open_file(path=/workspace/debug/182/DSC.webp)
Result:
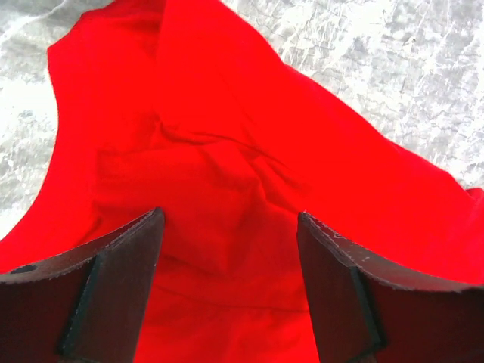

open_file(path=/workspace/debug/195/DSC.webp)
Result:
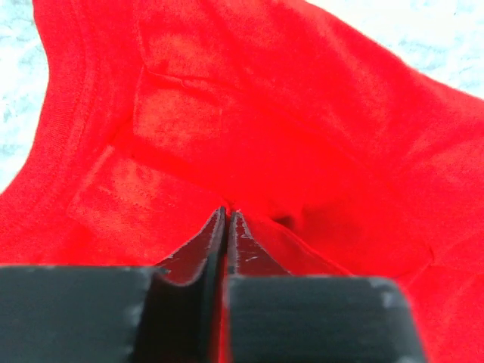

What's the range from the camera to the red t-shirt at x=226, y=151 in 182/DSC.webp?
7.2 in, roughly.
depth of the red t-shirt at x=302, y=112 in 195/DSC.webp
Around 6.9 in.
